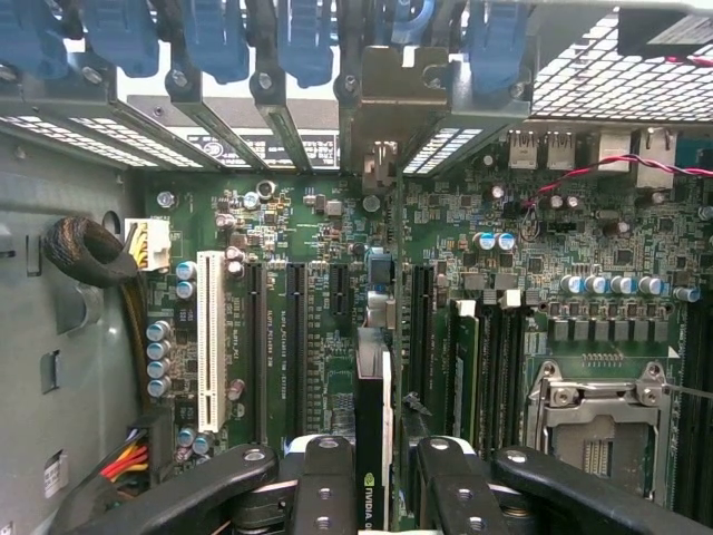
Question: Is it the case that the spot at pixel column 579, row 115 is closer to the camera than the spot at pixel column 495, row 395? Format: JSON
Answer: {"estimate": true}

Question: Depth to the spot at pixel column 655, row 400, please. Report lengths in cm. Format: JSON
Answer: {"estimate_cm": 22.1}

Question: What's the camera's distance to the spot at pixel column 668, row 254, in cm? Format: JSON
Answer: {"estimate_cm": 22.2}

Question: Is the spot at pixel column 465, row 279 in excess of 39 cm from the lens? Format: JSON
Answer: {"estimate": false}

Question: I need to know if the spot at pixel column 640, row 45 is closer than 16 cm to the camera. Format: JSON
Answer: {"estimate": true}

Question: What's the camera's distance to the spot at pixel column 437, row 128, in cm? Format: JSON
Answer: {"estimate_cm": 12.1}

